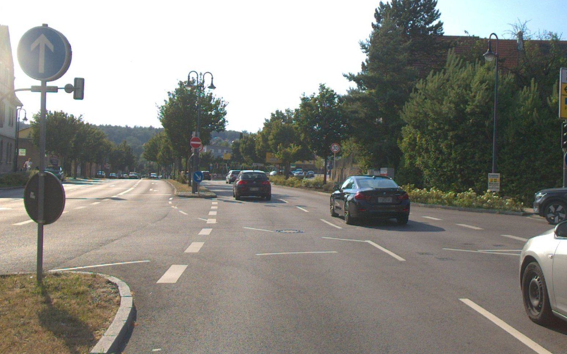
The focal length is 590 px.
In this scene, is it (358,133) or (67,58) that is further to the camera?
(358,133)

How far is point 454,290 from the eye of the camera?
7636 millimetres

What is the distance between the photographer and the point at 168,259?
9.91m

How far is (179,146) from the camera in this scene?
175 feet

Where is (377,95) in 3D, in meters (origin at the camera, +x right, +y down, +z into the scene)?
(6.55, -5.40, 40.84)

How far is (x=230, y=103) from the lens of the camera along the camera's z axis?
44.7m

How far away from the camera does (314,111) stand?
4152 cm

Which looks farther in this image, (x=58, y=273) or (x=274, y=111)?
(x=274, y=111)

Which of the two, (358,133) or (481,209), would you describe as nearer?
(481,209)

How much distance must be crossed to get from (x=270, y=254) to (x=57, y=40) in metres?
5.29

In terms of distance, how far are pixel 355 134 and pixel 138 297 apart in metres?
34.6

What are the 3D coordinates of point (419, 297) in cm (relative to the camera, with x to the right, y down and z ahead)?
(163, 138, 707)

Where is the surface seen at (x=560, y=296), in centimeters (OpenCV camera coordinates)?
(268, 110, 565)

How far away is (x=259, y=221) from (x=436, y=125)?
621 inches

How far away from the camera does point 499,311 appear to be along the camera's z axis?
6502 mm

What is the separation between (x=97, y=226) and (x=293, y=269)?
8.06 m

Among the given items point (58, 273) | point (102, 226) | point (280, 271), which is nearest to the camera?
point (58, 273)

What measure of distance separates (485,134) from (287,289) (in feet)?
73.0

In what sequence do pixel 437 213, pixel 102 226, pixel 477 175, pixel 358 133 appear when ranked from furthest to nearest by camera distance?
pixel 358 133, pixel 477 175, pixel 437 213, pixel 102 226

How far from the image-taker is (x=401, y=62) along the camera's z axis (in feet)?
157

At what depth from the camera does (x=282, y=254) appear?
1069 cm

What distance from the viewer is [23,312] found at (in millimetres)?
6011

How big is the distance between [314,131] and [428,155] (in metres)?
11.1
